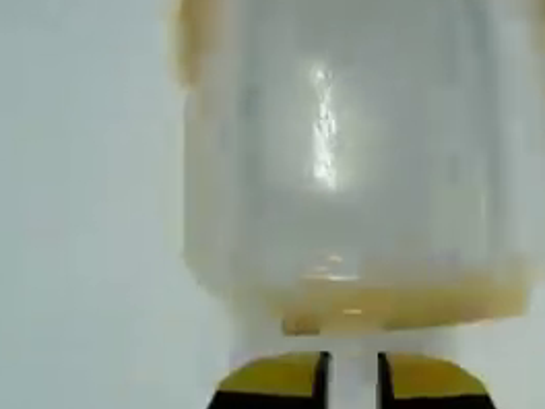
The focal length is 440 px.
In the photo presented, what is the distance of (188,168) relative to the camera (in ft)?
0.604

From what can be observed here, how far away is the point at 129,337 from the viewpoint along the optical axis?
0.184 m

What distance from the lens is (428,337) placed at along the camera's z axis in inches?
6.51

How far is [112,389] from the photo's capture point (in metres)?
0.184

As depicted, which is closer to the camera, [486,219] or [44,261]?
[486,219]

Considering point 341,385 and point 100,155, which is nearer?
point 341,385

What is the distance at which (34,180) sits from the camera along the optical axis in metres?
0.196

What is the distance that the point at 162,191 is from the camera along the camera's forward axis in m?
0.185

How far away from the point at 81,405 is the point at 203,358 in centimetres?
7.5

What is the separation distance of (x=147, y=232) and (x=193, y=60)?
3.05 inches

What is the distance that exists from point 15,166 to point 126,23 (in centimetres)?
9.2

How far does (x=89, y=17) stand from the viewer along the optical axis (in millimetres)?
198

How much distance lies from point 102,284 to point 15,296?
5.7cm

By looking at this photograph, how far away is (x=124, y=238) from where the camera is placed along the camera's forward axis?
0.187 m

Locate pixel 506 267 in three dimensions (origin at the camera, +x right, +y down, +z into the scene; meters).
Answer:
(0.096, 0.028, 0.162)

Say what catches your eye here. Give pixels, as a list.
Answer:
- container [368,58]

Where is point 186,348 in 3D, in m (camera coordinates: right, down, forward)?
(-0.038, 0.062, 0.180)
